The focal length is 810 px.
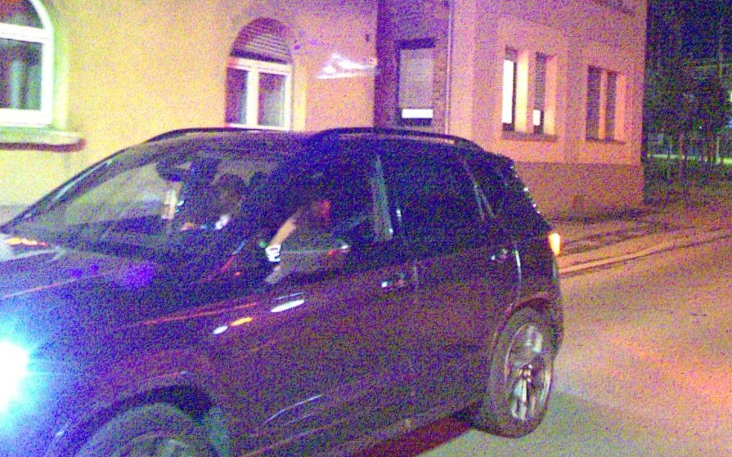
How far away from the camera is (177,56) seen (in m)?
9.20

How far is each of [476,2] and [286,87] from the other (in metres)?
5.16

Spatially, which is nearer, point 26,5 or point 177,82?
point 26,5

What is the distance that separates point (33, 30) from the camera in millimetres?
7843

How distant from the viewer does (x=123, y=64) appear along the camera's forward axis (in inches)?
338

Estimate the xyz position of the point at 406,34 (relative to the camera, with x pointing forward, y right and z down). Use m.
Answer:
(15.73, 0.75, -3.56)

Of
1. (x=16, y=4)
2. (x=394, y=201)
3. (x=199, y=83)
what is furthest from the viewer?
(x=199, y=83)

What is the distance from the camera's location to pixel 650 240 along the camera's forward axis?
14.2 m

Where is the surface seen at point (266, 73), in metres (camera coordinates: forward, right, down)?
(11.35, -1.40, -2.11)

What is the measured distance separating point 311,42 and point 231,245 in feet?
23.6

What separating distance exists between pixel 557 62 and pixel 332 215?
48.6ft

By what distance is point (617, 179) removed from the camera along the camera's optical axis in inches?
820

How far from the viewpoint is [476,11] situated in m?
14.9

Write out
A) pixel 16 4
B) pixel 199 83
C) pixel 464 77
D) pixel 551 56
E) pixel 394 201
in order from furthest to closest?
pixel 551 56 > pixel 464 77 > pixel 199 83 > pixel 16 4 > pixel 394 201

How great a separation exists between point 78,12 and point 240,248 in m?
4.75

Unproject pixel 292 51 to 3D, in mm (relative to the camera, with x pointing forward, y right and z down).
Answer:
(11188, -1011, -2373)

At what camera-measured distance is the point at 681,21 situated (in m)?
51.0

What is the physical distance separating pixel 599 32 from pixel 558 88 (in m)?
2.40

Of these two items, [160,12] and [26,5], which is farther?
[160,12]

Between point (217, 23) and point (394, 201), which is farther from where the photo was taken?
point (217, 23)

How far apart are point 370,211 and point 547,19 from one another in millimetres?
14233

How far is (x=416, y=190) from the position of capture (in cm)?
391

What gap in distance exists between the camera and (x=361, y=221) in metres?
3.99
